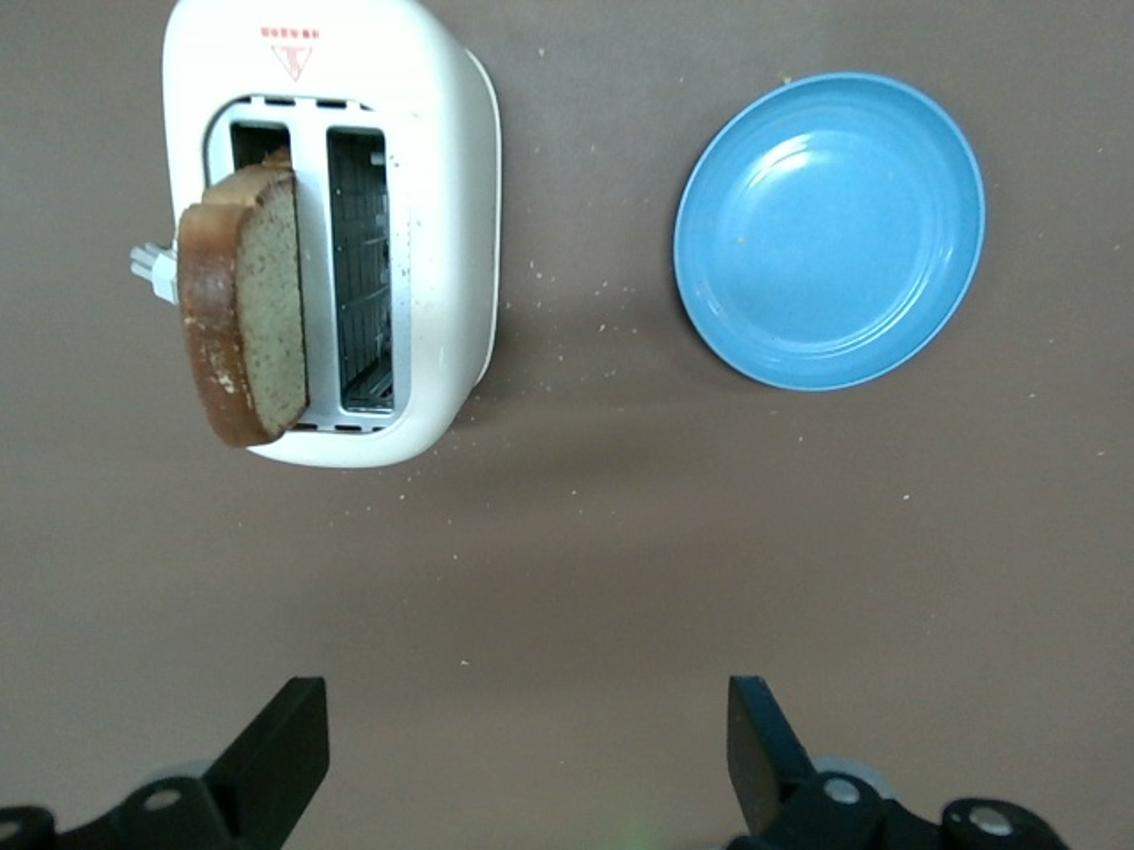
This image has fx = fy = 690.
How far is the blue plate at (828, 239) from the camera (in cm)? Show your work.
Physical size ≈ 19.7 cm
Edge pixels: (726, 127), (934, 335)
Size in pixels = √((934 − 726)² + (335 − 127)²) = 294 px
Distance from the camera = focal length × physical size ÷ size in pixels = 690 × 19.7 ÷ 294 = 46.2 cm
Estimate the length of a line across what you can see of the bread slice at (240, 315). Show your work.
Physical size ≈ 10.6 cm
Edge pixels: (232, 175), (249, 445)
Size in pixels = √((249 − 232)² + (445 − 175)²) = 271 px
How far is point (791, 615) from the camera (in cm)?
56.2
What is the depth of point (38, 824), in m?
0.097
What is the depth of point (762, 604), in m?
0.558
